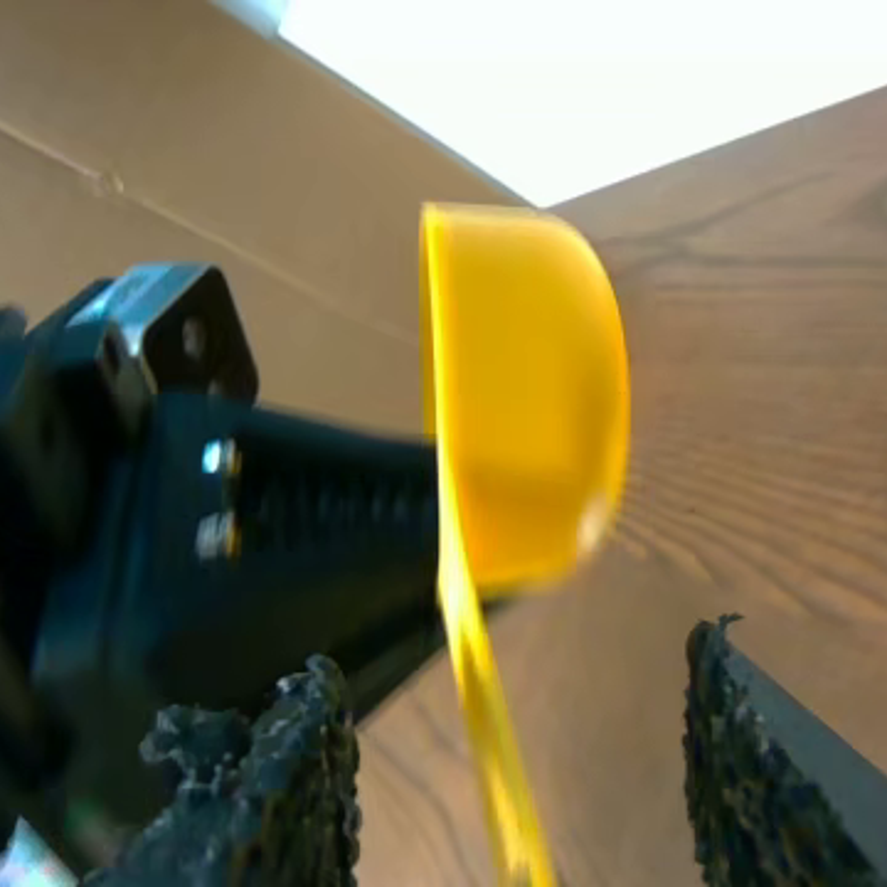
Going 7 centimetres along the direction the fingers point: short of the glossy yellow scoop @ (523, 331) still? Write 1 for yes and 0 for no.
0
